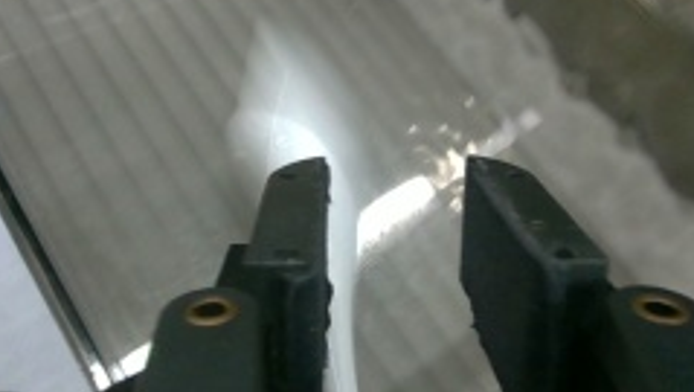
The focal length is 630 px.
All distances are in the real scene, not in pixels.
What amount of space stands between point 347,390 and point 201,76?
111 mm

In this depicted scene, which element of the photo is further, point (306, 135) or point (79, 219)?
point (306, 135)

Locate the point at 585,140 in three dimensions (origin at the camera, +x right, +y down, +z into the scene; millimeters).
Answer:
(74, -17, 195)

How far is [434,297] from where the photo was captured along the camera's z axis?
0.626ft

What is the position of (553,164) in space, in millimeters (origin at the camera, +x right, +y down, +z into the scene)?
(69, -11, 212)

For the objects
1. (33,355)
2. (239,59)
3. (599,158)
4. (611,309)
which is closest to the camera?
(611,309)

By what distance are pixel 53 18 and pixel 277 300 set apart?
177 mm

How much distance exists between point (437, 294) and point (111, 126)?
0.371 feet

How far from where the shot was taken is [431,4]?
0.23 meters

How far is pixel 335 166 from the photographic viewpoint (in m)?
0.20

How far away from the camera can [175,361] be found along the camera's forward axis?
62 millimetres

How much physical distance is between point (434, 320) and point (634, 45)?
0.09 m

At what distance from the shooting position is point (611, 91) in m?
0.18

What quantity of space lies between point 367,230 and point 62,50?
116mm

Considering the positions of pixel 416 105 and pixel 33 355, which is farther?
pixel 416 105

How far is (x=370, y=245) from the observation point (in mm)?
194

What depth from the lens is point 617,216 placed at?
0.20 meters

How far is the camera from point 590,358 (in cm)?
7.5

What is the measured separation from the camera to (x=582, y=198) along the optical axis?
0.684 ft

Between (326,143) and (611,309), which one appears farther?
(326,143)

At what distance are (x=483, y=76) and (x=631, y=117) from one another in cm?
5.8

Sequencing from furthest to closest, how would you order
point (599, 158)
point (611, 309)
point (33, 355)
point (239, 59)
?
point (239, 59) → point (599, 158) → point (33, 355) → point (611, 309)

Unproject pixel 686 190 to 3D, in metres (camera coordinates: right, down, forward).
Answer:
(0.093, -0.002, 0.173)
